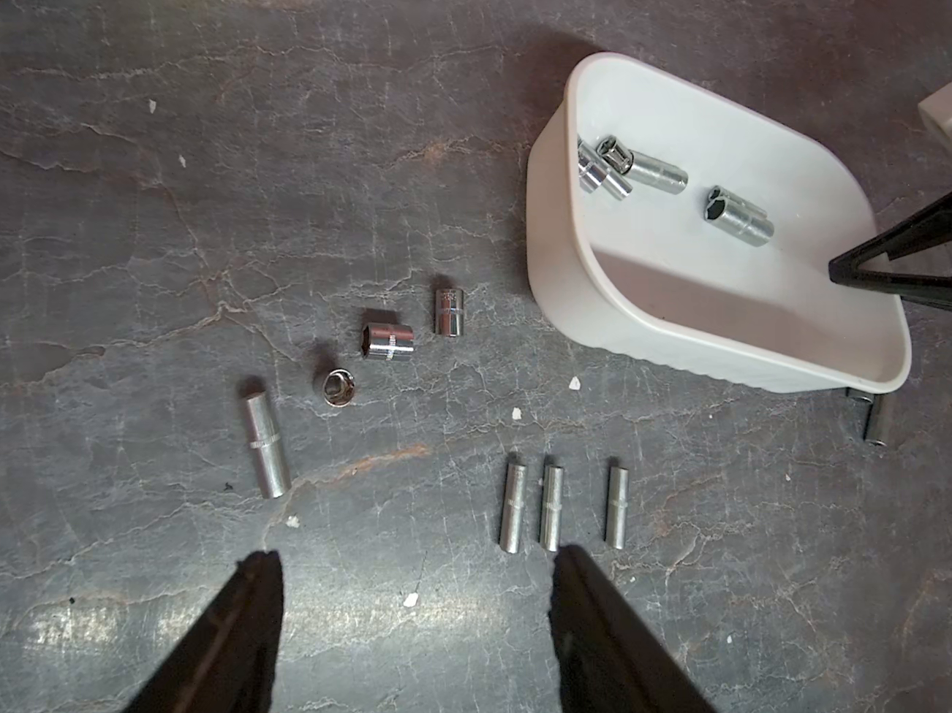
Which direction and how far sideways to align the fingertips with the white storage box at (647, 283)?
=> It comes to 163 mm right.
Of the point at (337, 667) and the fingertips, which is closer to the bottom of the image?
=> The point at (337, 667) is closer to the bottom edge than the fingertips.
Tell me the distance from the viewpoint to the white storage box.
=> It's roughly 347 mm from the lens.
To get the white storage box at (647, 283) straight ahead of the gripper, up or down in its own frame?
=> It's down.
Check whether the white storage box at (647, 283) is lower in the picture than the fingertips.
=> No.
